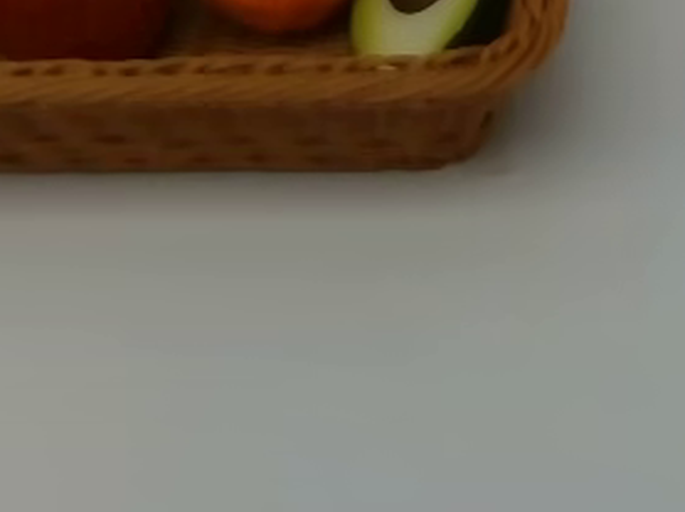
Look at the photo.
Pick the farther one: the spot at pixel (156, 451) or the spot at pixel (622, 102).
spot at pixel (622, 102)
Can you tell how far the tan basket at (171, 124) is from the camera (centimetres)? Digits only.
52.8
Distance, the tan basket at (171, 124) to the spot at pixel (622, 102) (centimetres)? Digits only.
17.1
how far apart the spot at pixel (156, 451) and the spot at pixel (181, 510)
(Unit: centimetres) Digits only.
2.6
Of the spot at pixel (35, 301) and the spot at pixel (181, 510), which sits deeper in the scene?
spot at pixel (35, 301)
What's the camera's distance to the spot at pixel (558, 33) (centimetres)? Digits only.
49.5
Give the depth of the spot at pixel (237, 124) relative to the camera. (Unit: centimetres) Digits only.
52.4
